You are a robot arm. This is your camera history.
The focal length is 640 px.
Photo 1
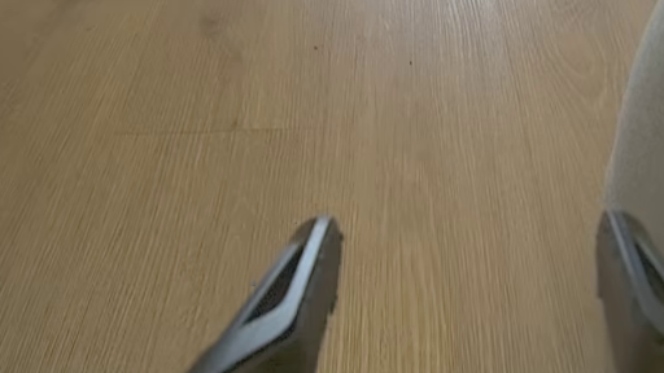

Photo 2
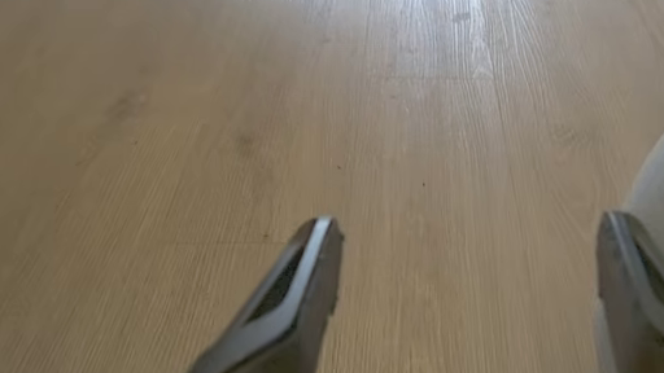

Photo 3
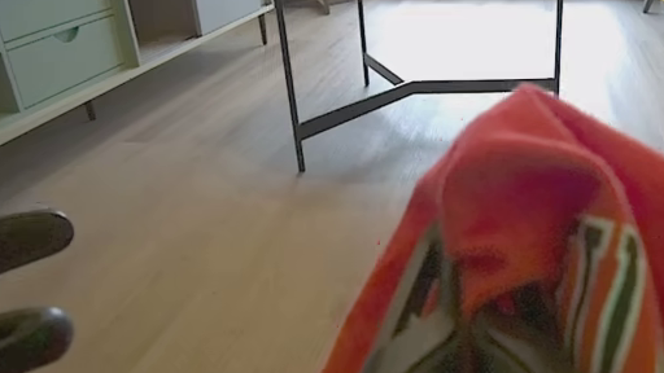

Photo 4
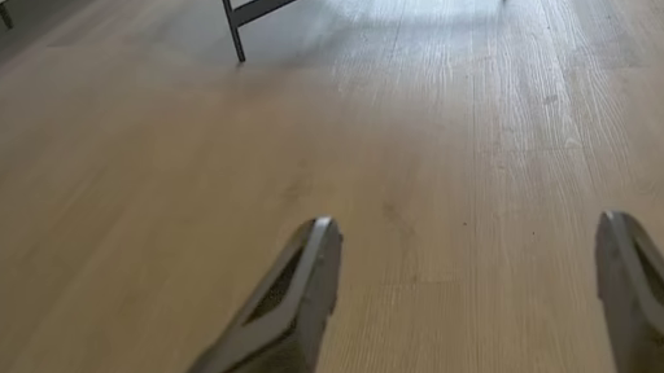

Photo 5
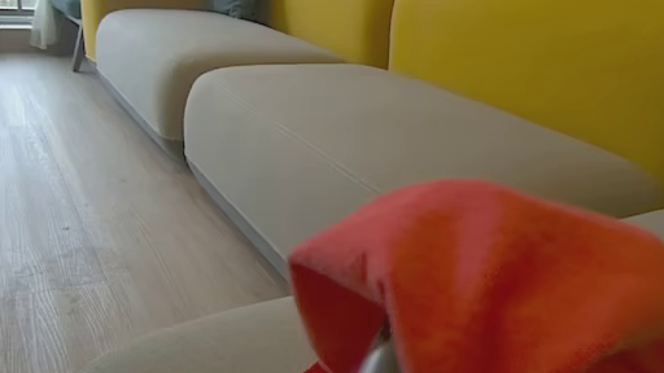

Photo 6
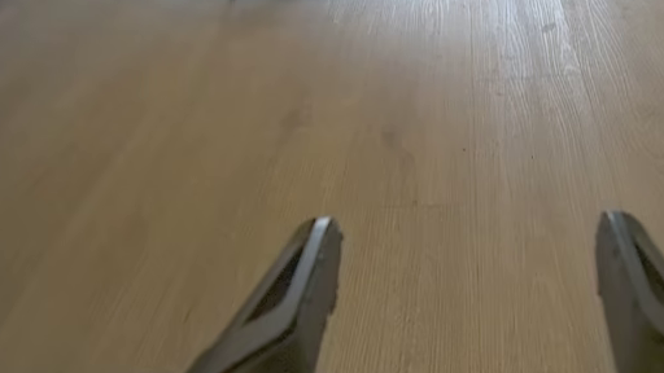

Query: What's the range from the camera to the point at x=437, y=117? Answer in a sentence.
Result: The camera depth at the point at x=437, y=117 is 95.3 cm.
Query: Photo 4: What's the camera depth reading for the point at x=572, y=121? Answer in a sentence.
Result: From the lens, the point at x=572, y=121 is about 104.4 cm away.
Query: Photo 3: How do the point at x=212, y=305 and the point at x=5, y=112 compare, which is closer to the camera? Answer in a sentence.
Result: Out of the point at x=212, y=305 and the point at x=5, y=112, closest to the camera is the point at x=212, y=305.
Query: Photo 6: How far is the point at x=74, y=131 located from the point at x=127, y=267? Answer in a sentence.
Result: The distance of the point at x=74, y=131 from the point at x=127, y=267 is about 38.0 cm.
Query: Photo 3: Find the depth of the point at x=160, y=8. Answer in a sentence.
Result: From where the picture was taken, the point at x=160, y=8 is about 219.0 cm away.
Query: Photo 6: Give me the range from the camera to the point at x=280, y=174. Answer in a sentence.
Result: The distance between the camera and the point at x=280, y=174 comes out to 93.2 cm.
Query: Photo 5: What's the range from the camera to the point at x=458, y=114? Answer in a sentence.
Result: In camera coordinates, the point at x=458, y=114 has a depth of 122.4 cm.
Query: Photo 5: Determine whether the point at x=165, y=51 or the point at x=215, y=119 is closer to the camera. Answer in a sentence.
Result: Comparing the point at x=165, y=51 and the point at x=215, y=119, the smaller distance from the camera belongs to the point at x=215, y=119.
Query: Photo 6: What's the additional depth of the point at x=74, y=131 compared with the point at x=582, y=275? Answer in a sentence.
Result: The point at x=74, y=131 sits deeper in the scene than the point at x=582, y=275, by 47.2 cm.
